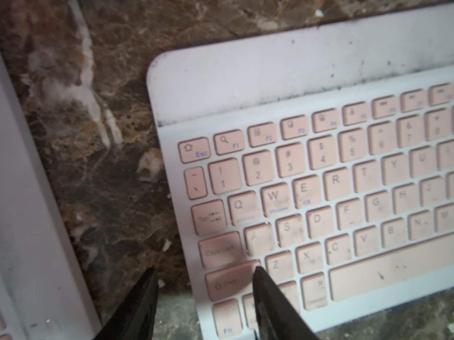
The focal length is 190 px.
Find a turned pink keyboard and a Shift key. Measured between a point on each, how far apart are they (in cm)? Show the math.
Turned pink keyboard: pixel (370, 208), depth ≈ 10.9 cm
Shift key: pixel (228, 281), depth ≈ 10.3 cm
Gap in the image plane ≈ 8.8 cm
Depth gap = 10.9 - 10.3 = 0.6 cm
Distance = √(gap in the image plane² + depth gap²) = √(8.8² + 0.6²) = 8.8 cm
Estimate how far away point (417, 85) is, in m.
0.104
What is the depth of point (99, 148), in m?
0.088
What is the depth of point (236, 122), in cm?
9.5
